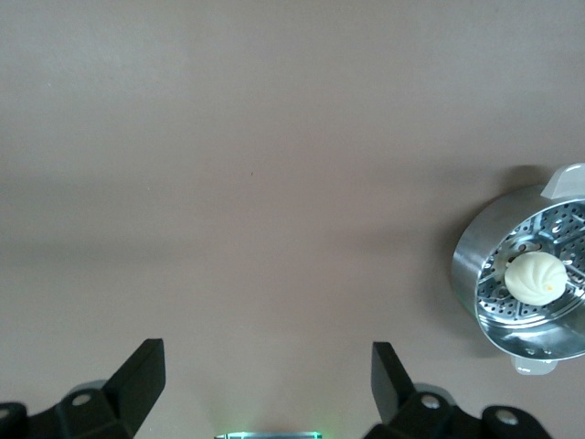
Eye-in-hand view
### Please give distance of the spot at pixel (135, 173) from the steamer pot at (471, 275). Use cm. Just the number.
47.4

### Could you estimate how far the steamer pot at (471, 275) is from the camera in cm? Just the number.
46.8

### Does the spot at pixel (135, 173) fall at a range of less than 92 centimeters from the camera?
yes

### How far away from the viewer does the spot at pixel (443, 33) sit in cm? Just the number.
42.8

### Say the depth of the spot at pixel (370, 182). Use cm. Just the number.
48.9

